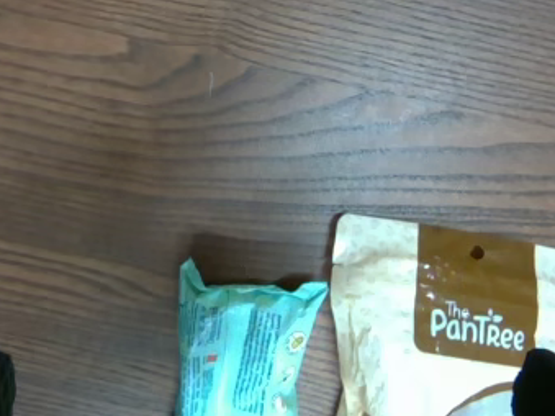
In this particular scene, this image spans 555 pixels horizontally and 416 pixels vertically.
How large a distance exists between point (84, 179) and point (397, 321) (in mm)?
182

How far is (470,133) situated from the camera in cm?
29.6

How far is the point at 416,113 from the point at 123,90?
161mm

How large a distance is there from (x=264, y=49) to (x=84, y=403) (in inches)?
8.75

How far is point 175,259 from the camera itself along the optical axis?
29.5cm

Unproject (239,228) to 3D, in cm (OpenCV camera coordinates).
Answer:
(-2.1, 1.1, 29.5)

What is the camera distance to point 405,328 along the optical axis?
27.4cm

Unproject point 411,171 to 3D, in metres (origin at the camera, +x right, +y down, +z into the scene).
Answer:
(0.074, -0.021, 0.297)

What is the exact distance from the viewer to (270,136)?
0.953ft

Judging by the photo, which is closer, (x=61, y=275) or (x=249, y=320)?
(x=249, y=320)

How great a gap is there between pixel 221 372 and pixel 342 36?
189 millimetres

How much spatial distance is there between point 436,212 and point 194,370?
156mm

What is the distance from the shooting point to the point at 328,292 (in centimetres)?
29.9

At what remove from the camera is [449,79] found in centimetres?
29.2

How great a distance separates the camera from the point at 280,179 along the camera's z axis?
293 millimetres

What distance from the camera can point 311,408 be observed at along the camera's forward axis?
0.306m

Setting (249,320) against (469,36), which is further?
(469,36)

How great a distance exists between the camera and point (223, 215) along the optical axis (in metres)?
0.294

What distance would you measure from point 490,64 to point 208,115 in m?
0.157

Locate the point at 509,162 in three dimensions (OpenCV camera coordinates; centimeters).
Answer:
(12.9, -2.5, 30.0)
